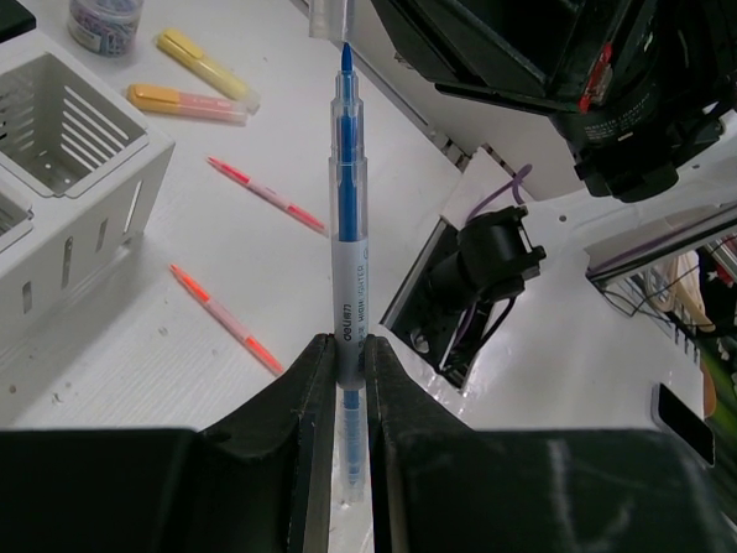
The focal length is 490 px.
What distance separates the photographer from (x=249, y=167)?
51.8 cm

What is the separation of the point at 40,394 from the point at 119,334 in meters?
0.07

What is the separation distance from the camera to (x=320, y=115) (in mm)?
610

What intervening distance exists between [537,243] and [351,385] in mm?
373

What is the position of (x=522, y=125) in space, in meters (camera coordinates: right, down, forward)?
(0.236, -0.231, 0.745)

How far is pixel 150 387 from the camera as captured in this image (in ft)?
1.25

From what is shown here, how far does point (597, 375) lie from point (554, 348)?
0.10 m

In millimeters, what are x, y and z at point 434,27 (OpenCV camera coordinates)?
(17, -65, 127)

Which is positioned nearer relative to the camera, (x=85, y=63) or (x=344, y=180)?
(x=344, y=180)

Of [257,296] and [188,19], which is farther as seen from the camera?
[188,19]

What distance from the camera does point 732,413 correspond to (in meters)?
2.79

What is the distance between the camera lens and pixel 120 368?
375 millimetres

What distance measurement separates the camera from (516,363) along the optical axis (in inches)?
24.67

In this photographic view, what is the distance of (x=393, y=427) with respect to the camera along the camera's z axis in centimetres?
7.8

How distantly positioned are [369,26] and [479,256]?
0.43 meters

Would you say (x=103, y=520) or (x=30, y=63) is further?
(x=30, y=63)

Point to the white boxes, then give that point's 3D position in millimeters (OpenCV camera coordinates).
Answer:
(146, 149), at (-144, -83, 317)

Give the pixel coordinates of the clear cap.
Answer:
(329, 6)

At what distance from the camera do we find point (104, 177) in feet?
0.96
